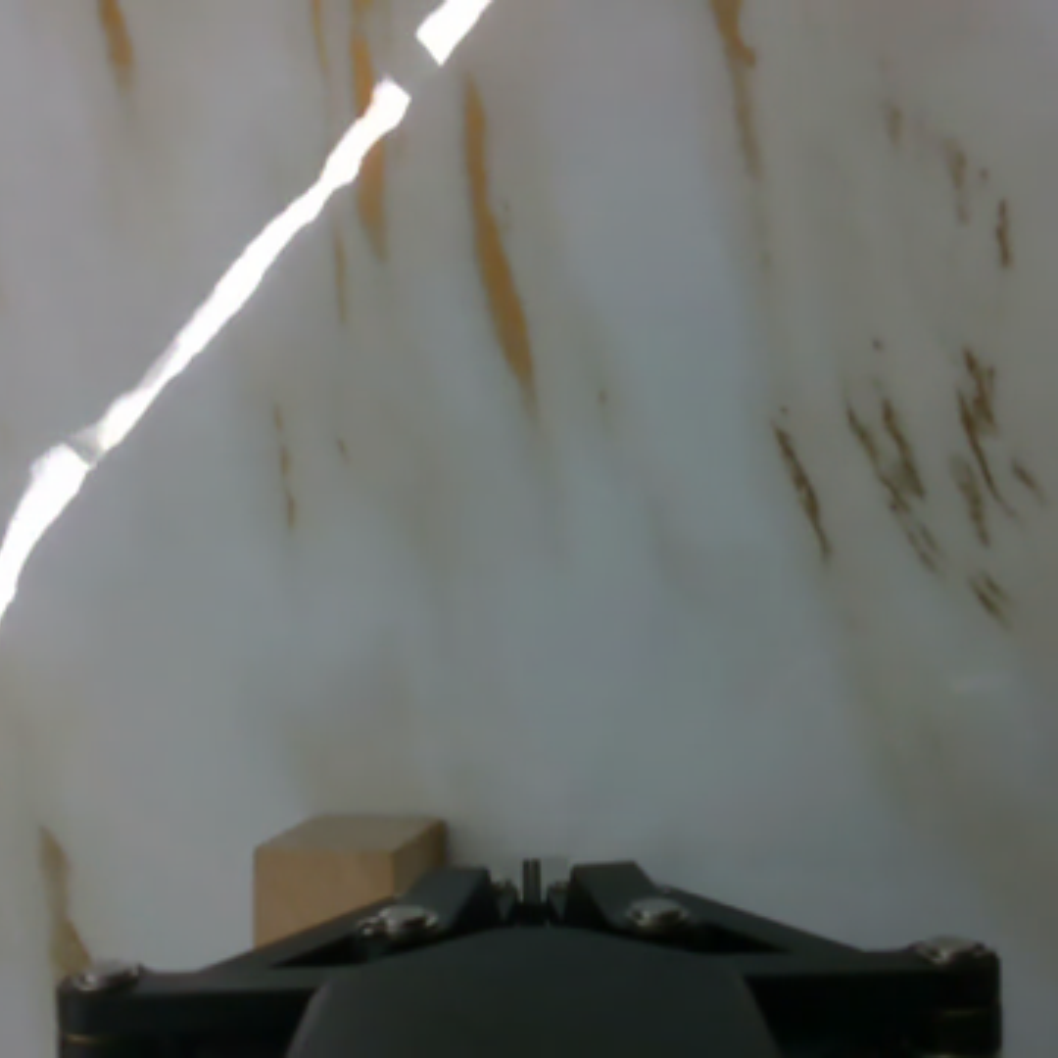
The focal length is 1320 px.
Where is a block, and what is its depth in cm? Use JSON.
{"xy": [345, 862], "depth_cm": 24.6}
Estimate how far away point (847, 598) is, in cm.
26.9
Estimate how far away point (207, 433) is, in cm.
30.5
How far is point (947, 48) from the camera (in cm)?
27.0
